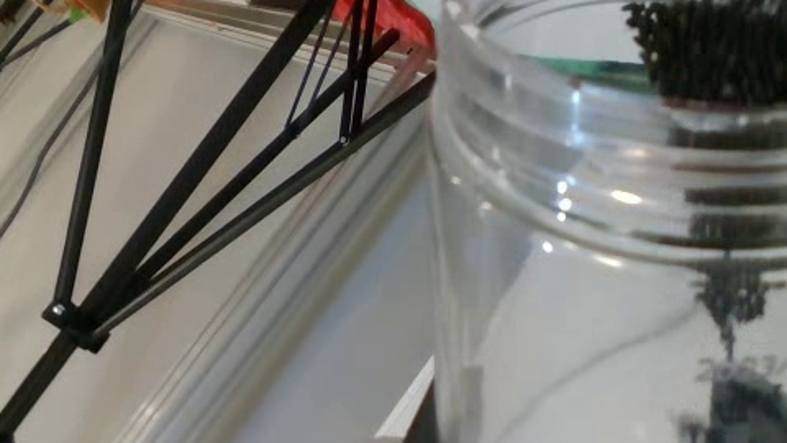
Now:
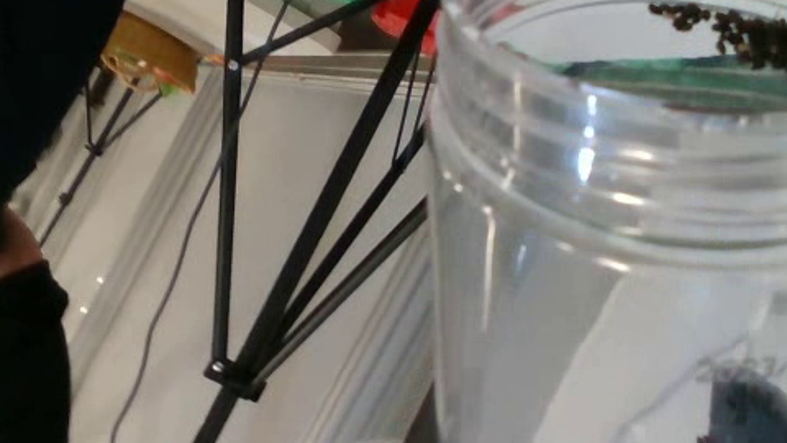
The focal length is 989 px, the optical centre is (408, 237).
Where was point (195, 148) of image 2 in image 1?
hidden
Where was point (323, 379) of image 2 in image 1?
[184, 340]
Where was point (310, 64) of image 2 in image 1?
[229, 14]
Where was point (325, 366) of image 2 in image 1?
[188, 327]
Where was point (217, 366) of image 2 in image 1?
[58, 309]
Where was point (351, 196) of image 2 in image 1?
[248, 156]
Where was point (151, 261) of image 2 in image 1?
[33, 192]
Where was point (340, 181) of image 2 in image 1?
[224, 133]
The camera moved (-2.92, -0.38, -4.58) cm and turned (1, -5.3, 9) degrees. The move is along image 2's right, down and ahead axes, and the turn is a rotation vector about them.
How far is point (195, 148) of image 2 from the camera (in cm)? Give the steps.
Match in image 1: hidden, so can't triangulate
Estimated depth ≈ 276.3 cm
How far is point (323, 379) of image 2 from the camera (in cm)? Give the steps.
Match in image 1: (184, 340)
Lens distortion: small
Corrected for the turn = (184, 340) rotated by (-1, 5.3, -9) degrees = (298, 382)
Parallax in x = 298 - 323 = -25 px
Pixels from centre = 298 - 408 = -110 px
Depth = (focal length · move right - pixels from centre · move ahead) / parallax = (989 · (-2.92) - (-110) · (-4.58)) / (-25) = (-2887.88 - 503.8) / (-25) = -3391.68 / (-25) = 135.7 cm
